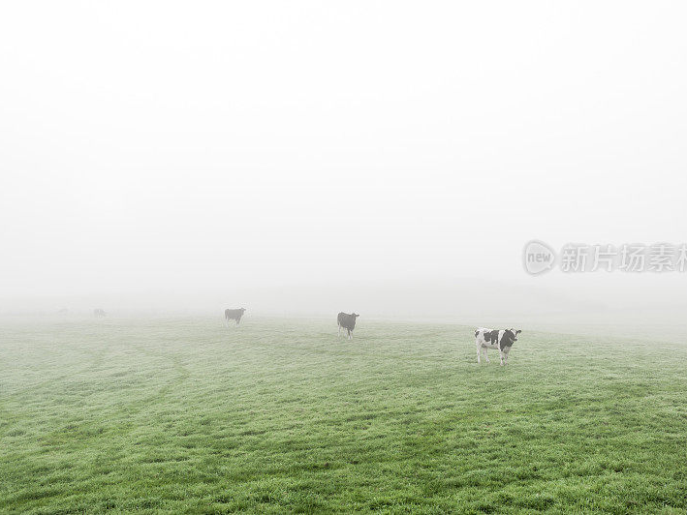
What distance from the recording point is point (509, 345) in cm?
2377

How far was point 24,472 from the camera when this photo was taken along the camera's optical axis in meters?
13.7

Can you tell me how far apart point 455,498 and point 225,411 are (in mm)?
13230

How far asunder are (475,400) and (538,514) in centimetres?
906

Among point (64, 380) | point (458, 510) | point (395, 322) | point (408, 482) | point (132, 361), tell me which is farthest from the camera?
point (395, 322)

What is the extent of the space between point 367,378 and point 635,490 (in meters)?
15.7

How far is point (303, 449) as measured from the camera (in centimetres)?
1401

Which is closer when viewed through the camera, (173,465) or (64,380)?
(173,465)

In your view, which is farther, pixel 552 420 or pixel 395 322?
pixel 395 322

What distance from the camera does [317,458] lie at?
13176 mm

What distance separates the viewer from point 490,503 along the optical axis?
9.61m

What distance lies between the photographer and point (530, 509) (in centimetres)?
923

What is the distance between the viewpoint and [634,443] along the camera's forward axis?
12.1 metres

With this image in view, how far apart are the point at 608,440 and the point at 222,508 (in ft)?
43.3

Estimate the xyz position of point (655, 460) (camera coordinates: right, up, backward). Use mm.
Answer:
(9896, -6493, -10929)

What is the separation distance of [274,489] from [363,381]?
12.2m

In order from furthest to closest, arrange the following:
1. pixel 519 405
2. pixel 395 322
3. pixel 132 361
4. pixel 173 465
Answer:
pixel 395 322 → pixel 132 361 → pixel 519 405 → pixel 173 465

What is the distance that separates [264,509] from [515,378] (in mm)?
16670

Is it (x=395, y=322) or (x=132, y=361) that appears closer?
(x=132, y=361)

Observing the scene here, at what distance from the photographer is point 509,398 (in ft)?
58.1

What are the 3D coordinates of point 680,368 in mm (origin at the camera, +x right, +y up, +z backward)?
(21015, -7031, -21467)

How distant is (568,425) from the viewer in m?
14.0

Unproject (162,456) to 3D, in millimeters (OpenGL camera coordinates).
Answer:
(-7170, -7989, -14243)
